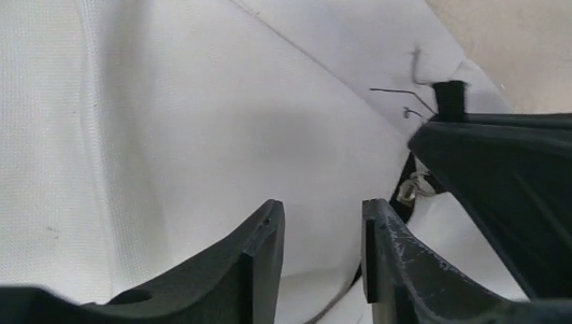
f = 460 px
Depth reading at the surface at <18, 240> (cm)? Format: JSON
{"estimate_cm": 16.5}

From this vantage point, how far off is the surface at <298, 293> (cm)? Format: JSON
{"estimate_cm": 18.7}

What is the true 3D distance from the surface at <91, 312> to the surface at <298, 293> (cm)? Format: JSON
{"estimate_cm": 14.9}

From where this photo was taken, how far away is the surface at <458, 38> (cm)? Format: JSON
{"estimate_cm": 30.1}

